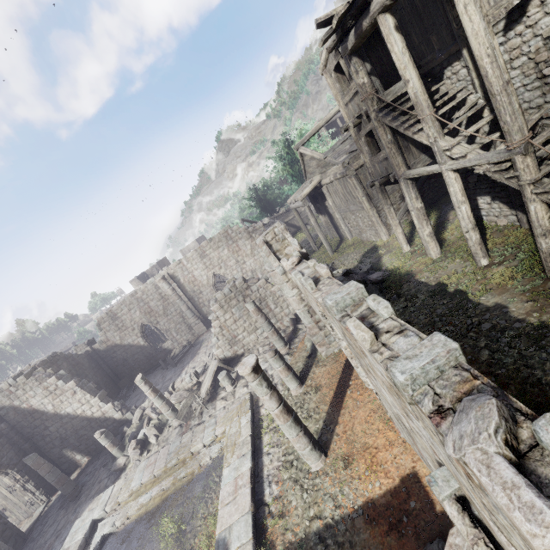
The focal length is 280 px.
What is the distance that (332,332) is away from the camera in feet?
27.4

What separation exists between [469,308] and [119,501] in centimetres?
1585

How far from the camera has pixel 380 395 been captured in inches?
247

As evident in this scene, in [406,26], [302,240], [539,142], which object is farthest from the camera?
[302,240]

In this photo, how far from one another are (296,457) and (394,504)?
3.38m

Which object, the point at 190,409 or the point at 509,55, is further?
the point at 190,409

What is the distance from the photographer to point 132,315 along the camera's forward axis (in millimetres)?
25578

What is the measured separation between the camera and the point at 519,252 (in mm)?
9344

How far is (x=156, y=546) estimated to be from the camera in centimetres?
929

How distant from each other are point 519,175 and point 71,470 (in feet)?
87.0

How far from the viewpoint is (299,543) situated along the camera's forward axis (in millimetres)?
6504

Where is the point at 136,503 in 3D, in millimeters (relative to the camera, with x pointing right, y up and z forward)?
(-5977, -9827, 11844)

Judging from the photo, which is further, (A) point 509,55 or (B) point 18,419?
(B) point 18,419

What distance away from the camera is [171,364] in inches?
909

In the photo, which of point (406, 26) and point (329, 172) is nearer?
point (406, 26)

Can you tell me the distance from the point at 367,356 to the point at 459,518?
224 cm

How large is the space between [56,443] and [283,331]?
15.7 meters

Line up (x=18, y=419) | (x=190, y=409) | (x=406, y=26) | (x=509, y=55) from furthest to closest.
(x=18, y=419) > (x=190, y=409) > (x=406, y=26) > (x=509, y=55)

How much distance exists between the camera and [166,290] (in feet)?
82.6

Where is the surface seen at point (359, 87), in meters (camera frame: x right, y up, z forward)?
(3.14, 6.97, 10.21)

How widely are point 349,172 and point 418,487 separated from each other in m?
15.3

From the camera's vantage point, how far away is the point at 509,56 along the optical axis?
764cm

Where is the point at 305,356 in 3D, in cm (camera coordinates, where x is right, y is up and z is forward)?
(145, -385, 1305)
